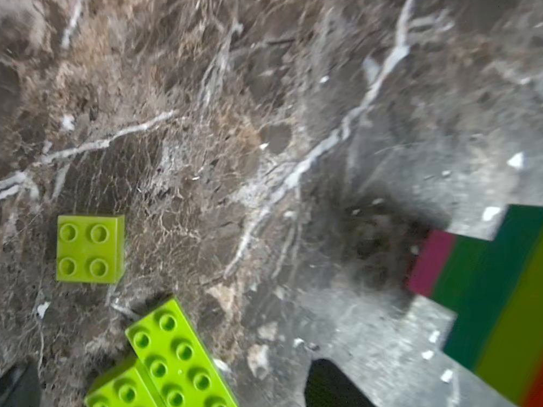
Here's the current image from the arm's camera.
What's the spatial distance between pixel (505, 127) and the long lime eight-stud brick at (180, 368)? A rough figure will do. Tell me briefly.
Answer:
roughly 20 centimetres
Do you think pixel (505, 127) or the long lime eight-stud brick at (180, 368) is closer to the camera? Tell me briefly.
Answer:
The long lime eight-stud brick at (180, 368), it seems.
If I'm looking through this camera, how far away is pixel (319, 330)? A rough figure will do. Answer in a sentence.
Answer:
That's 21 centimetres.
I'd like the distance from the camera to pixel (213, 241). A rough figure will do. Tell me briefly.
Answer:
Somewhere near 20 centimetres.
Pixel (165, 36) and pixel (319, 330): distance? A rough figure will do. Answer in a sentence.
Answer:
I get 17 centimetres.
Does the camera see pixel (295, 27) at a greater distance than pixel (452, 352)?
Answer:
Yep.
